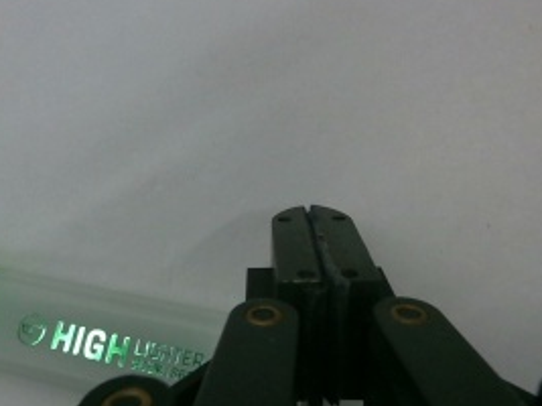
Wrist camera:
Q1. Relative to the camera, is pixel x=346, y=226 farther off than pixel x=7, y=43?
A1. Nope

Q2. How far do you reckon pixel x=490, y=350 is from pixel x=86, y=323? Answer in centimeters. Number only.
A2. 10.2

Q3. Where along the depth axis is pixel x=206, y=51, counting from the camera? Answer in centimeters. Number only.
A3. 14.1

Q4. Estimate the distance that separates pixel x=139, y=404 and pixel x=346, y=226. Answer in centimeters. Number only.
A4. 5.3

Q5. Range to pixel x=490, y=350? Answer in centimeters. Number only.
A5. 10.6

